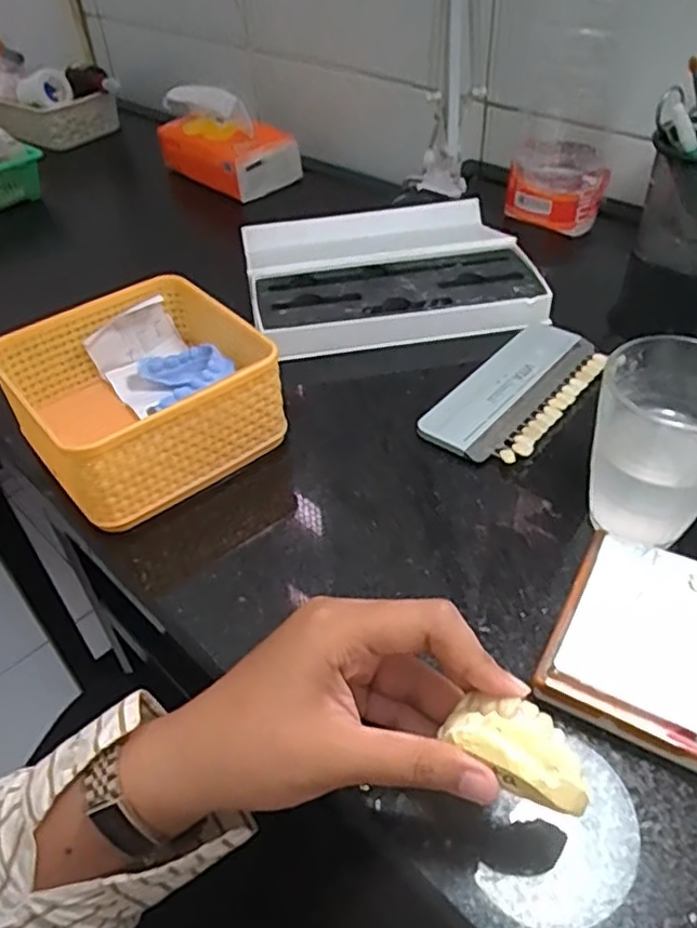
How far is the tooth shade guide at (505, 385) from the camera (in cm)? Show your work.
Edge pixels: (441, 448), (575, 333)
Actual size: about 11.4 cm
Apparent size = sqrt((575 - 441)^2 + (448 - 333)^2) = 177 px
Focal length: about 690 px
Distance = focal length * actual size / apparent size = 690 * 11.4 / 177 = 44.4 cm
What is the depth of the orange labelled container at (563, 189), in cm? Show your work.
Edge pixels: (510, 166), (604, 196)
Actual size: about 9.2 cm
Apparent size = sqrt((604 - 510)^2 + (196 - 166)^2) = 99 px
Distance = focal length * actual size / apparent size = 690 * 9.2 / 99 = 64.1 cm
